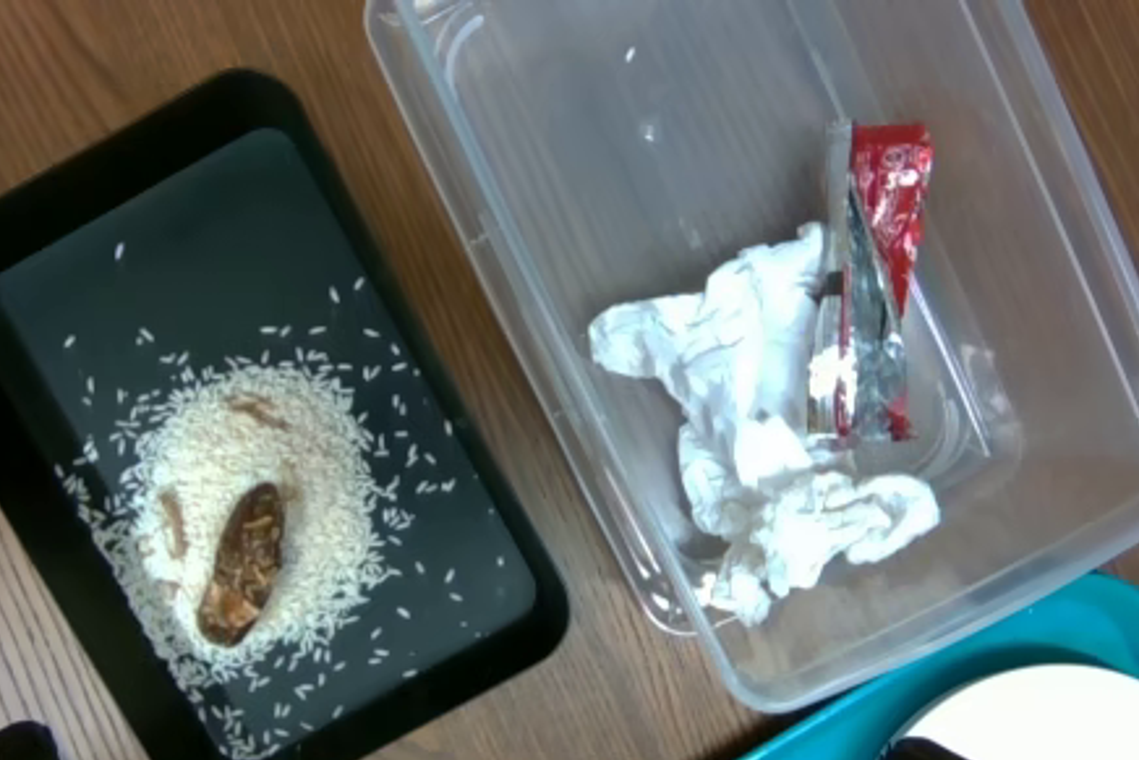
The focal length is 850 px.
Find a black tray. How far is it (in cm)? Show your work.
Location: (189, 236)
Edge pixels: (67, 163), (389, 740)
Span in the image = sqrt((389 - 67)^2 + (740 - 163)^2) = 661 px
Physical span: about 28.2 cm
Distance from the camera = focal length * physical span / span in the image = 850 * 28.2 / 661 = 36.3 cm
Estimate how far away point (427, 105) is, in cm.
36.8
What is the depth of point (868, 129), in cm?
34.1
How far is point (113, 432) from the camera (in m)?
0.37
